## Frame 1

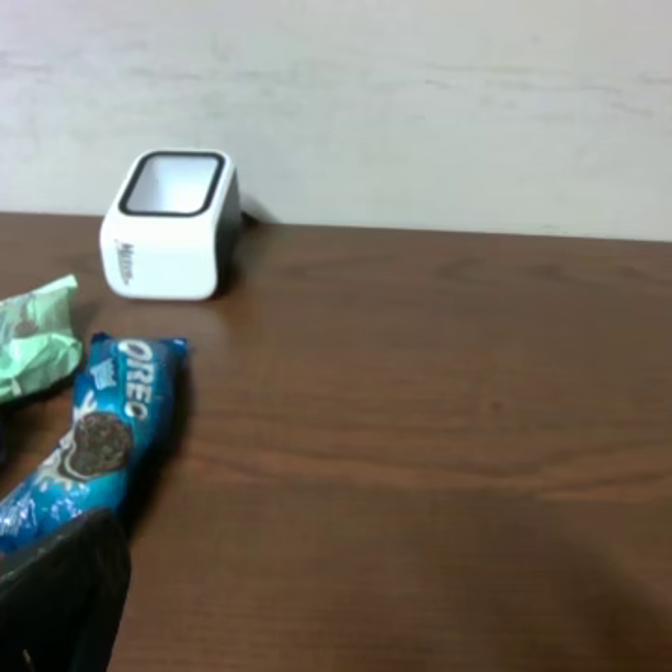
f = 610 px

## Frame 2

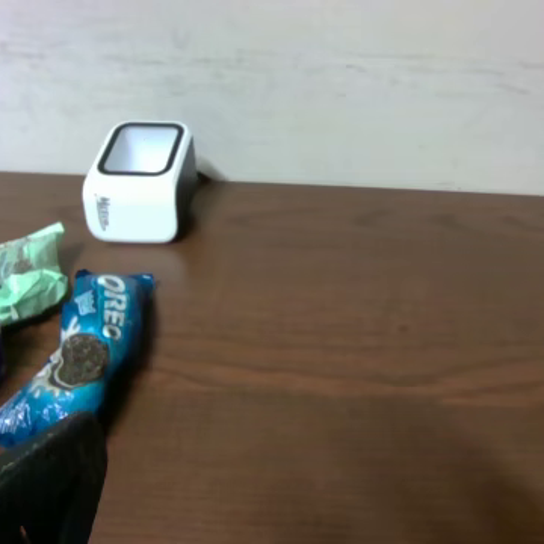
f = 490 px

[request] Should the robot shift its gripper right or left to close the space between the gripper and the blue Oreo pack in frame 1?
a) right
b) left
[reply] b
